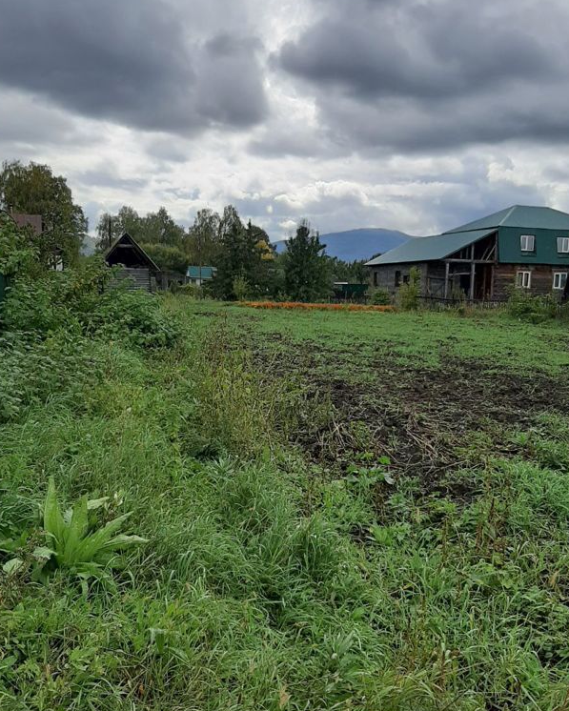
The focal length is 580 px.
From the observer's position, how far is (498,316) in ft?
80.9

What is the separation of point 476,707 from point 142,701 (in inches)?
50.0

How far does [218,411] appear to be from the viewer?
5.04 m

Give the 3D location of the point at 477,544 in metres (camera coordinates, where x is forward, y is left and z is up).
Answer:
(3.44, -1.16, -1.13)

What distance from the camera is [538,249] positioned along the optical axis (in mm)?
35872

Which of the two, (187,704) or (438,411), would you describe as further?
(438,411)

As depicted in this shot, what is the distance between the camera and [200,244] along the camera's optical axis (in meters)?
66.1

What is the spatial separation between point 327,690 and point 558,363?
1015 cm

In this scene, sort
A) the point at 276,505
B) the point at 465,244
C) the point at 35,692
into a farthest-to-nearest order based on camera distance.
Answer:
1. the point at 465,244
2. the point at 276,505
3. the point at 35,692

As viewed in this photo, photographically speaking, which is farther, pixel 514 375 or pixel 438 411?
pixel 514 375

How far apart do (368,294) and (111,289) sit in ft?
99.8

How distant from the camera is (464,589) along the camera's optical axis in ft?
9.65

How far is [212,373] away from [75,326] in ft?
8.58

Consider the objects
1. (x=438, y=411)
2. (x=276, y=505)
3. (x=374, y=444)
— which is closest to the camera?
(x=276, y=505)

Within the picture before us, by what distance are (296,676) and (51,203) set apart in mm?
52374

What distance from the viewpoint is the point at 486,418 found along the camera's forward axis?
20.8 feet

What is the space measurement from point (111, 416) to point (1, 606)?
2837 mm

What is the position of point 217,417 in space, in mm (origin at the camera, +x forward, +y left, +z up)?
(5007, 577, -542)

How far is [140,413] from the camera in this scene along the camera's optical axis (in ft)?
17.1

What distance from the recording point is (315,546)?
10.5ft

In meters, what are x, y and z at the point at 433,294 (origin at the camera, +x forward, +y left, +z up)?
(36.55, -9.35, 3.79)

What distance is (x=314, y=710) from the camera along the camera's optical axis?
2106 mm
